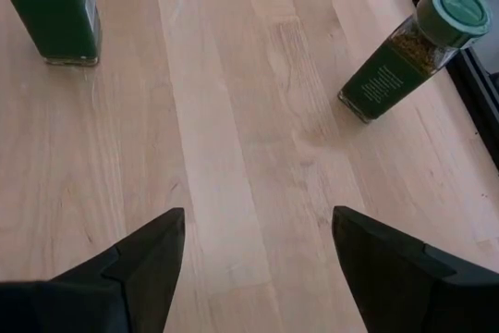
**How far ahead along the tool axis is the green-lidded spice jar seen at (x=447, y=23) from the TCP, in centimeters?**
10.5

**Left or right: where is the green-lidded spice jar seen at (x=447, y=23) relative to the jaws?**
right

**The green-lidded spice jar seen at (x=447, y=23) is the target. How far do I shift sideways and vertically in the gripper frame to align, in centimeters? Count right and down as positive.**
(12.3, -7.5)

